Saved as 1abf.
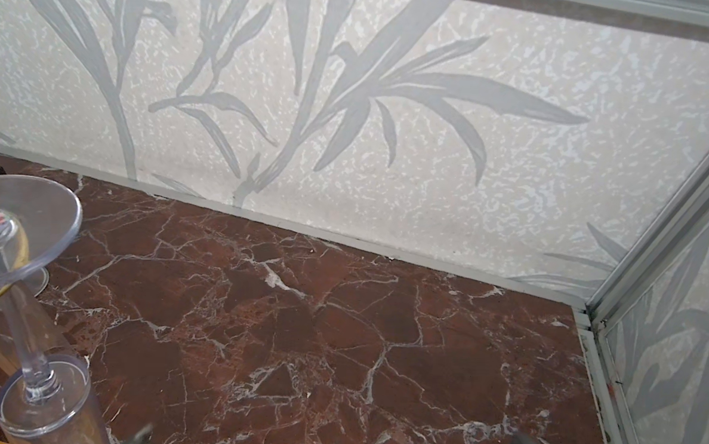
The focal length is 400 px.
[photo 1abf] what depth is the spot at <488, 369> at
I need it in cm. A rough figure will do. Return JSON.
{"value_cm": 53}
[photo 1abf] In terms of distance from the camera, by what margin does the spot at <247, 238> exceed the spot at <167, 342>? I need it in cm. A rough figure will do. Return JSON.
{"value_cm": 14}
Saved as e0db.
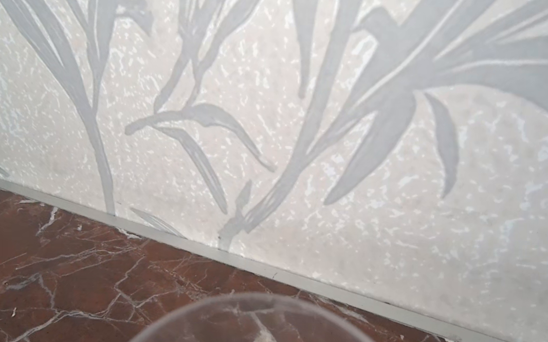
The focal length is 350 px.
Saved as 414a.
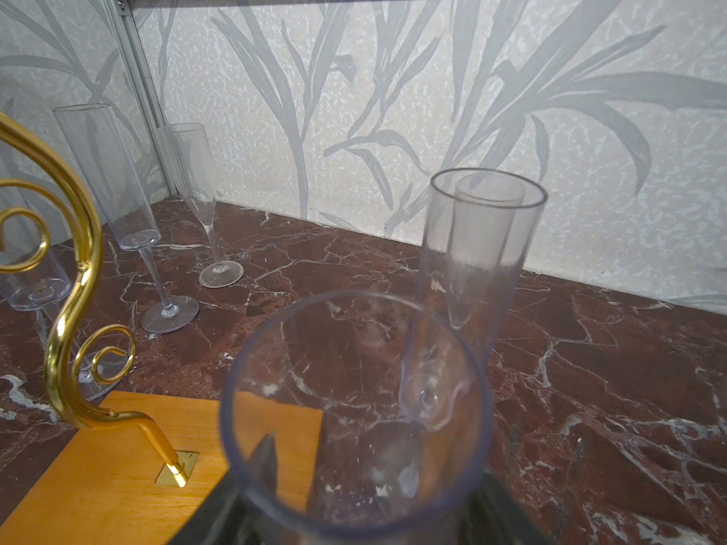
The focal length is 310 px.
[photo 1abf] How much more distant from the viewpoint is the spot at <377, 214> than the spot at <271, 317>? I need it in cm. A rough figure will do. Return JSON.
{"value_cm": 13}
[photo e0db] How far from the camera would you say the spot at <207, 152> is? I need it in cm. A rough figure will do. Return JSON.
{"value_cm": 43}
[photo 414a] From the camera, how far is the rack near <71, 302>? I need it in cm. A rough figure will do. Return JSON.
{"value_cm": 15}
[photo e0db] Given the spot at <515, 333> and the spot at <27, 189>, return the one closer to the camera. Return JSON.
{"value": "spot at <515, 333>"}
